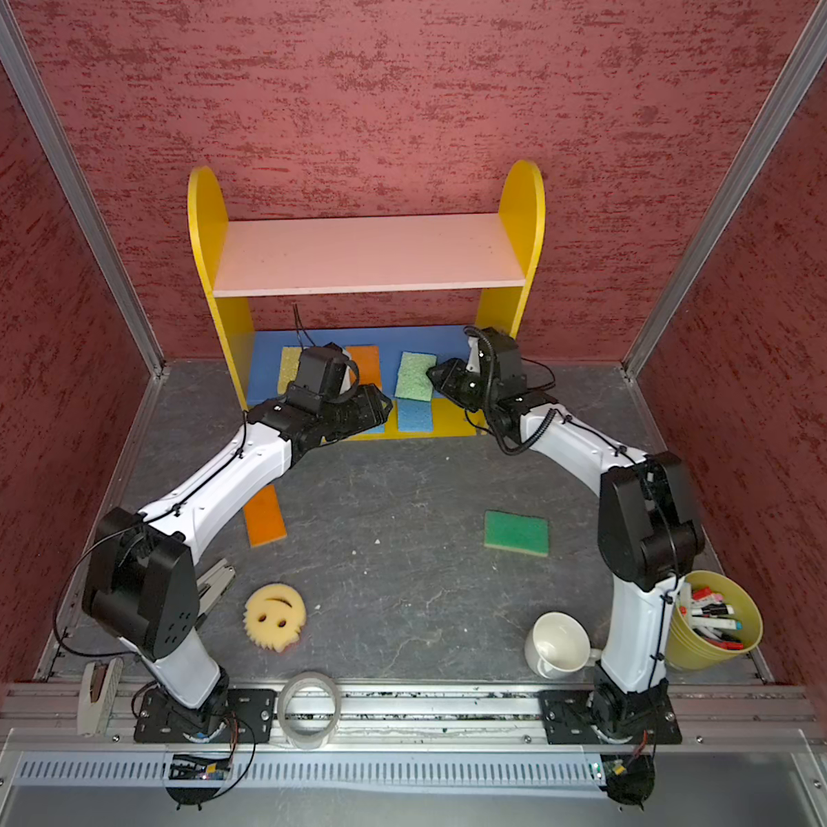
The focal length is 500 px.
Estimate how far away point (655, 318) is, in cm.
114.2
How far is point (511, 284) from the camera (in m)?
0.79
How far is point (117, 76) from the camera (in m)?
0.79
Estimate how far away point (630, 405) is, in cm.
117.6
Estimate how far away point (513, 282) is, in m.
0.79
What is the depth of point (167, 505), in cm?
48.5
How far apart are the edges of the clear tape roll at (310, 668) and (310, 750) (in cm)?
10.5
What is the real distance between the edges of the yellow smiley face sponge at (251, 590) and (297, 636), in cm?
11.0
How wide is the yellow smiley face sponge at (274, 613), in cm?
9.9
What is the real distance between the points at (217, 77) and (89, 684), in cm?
95.9
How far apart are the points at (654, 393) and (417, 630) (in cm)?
82.1
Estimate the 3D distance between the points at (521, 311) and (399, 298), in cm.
34.4
